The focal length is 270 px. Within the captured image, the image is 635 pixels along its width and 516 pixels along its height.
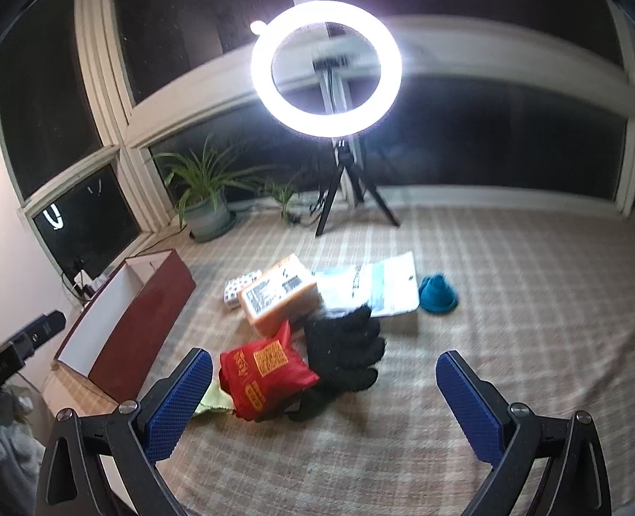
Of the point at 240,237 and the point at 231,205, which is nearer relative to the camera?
the point at 240,237

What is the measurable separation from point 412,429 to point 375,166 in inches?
22.93

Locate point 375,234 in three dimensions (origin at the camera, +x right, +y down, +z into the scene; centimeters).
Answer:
(11.9, -4.8, 54.0)

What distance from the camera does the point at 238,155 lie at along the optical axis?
2.267ft

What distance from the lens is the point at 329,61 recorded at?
42.7 centimetres

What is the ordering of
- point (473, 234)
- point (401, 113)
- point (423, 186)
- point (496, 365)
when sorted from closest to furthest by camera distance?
point (496, 365)
point (473, 234)
point (401, 113)
point (423, 186)

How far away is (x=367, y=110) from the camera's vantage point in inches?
15.81

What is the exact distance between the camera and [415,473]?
0.188 metres

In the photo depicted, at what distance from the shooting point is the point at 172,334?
1.413 ft

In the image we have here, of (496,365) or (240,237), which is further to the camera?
(240,237)

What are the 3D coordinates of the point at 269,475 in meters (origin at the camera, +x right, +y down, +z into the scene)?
(-0.054, 0.236, 0.216)

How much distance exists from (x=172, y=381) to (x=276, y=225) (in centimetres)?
61.0

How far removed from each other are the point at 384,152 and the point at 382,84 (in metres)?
0.249

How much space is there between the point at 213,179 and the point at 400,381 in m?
0.638

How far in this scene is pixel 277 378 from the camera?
0.267 meters

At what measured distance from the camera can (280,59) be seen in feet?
1.509

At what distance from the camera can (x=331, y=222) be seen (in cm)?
62.1

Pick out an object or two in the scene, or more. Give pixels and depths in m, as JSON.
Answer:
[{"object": "orange pack", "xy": [278, 293], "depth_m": 0.364}, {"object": "tripod", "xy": [345, 157], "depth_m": 0.488}, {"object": "white packet", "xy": [374, 285], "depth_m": 0.387}, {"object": "black glove", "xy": [347, 354], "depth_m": 0.287}, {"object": "red pouch", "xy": [266, 375], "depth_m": 0.271}]
